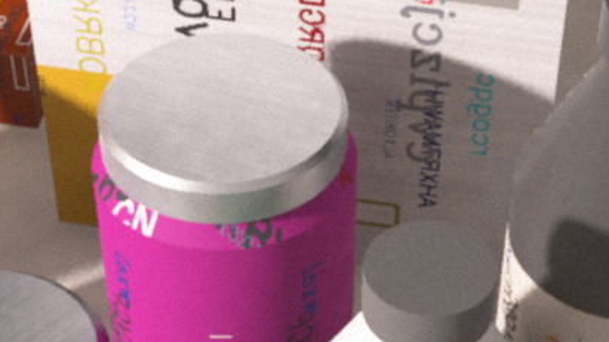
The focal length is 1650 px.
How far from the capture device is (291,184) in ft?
1.447

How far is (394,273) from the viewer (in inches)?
14.26

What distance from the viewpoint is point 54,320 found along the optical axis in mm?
515

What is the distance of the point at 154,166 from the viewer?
0.441m

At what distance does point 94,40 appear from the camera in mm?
537

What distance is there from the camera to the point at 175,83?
0.467 meters

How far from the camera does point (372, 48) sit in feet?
1.692
